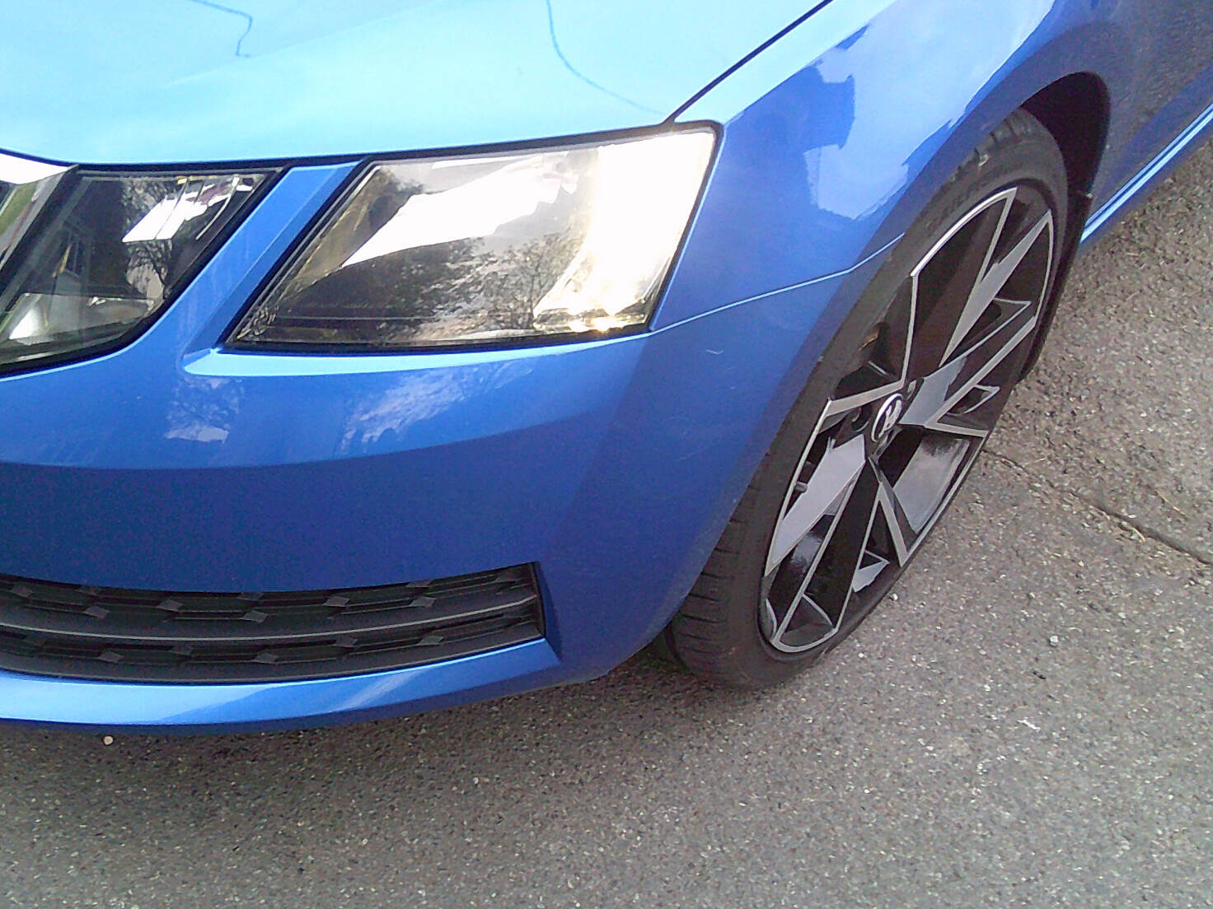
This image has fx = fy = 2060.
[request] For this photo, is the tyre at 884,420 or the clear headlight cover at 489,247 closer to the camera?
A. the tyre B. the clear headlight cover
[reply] B.
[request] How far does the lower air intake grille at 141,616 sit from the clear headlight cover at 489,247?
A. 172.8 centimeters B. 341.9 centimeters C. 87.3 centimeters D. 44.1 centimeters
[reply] D.
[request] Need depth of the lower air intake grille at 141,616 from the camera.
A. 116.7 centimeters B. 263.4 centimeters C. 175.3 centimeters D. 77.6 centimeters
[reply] C.
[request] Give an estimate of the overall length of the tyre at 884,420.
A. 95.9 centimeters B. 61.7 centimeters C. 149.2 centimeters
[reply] B.
